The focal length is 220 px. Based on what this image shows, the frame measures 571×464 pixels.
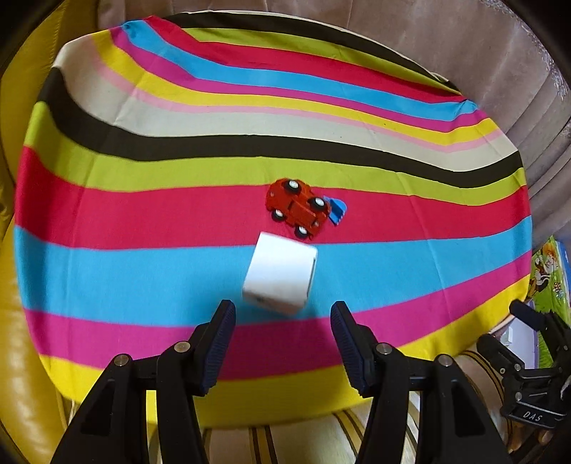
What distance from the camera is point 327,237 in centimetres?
19.7

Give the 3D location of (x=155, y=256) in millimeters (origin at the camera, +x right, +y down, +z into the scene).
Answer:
(-103, 8, 160)

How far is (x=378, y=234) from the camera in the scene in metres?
0.211

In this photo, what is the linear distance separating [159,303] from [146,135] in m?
0.201

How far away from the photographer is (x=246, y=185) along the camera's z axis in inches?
8.09

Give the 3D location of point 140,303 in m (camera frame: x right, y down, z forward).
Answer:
(-0.109, 0.044, 0.141)

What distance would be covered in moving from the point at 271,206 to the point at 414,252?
16.3 centimetres

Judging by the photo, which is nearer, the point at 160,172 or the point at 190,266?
the point at 190,266

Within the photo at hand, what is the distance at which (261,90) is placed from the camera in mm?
304

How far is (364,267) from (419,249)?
0.287 ft

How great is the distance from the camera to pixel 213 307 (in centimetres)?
15.3

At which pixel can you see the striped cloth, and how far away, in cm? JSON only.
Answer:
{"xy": [143, 261], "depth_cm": 15.5}

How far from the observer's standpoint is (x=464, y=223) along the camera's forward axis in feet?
0.864

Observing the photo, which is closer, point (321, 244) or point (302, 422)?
point (302, 422)

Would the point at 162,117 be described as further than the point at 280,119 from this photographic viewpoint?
No

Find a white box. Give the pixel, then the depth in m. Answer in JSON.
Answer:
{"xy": [280, 273], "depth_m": 0.131}

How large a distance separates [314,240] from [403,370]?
142 millimetres

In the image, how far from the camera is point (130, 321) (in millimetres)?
133

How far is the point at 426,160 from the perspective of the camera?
31.2 centimetres

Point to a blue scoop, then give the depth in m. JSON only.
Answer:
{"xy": [338, 210], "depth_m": 0.195}

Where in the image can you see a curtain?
(464, 54)
